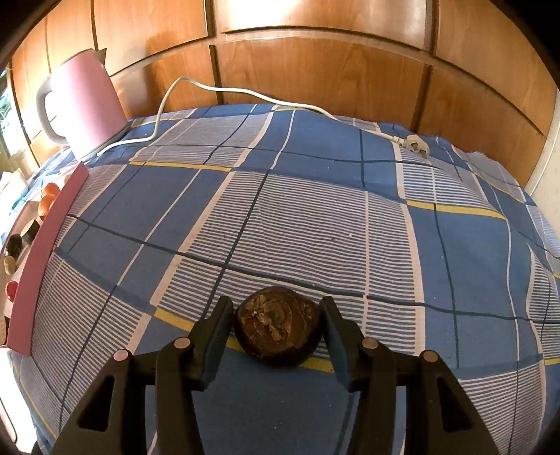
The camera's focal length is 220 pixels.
Which is nearer to us in this shot, the point at (201, 250) or the dark brown round fruit @ (278, 326)?
Answer: the dark brown round fruit @ (278, 326)
How far into the scene is the point at (242, 96), counting from the camera?
Answer: 342 mm
Need depth of the point at (160, 87) from the camera.
Answer: 344 mm
Say whether the point at (263, 187) sits closer to the lens than the point at (353, 414) does.
Answer: no
How far back from the lens is the point at (292, 402)?
Answer: 88 mm
distance camera the point at (302, 390)
Answer: 92 mm
Any idea how far the dark brown round fruit @ (278, 326) is from the point at (201, 250)?
Answer: 86 mm
